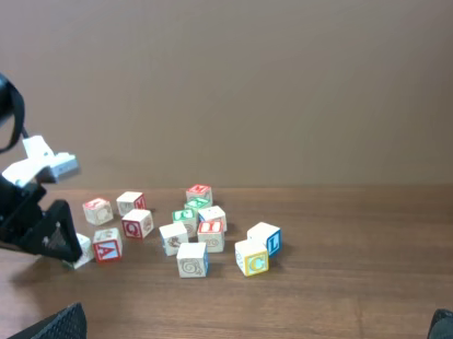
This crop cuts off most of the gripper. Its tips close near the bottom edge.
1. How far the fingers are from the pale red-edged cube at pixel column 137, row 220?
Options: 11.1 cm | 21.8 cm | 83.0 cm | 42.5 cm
42.5 cm
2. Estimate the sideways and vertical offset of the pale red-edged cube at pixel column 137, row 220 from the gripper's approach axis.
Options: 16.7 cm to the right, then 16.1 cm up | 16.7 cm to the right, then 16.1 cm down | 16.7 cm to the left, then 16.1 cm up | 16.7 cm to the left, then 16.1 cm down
16.7 cm to the left, then 16.1 cm down
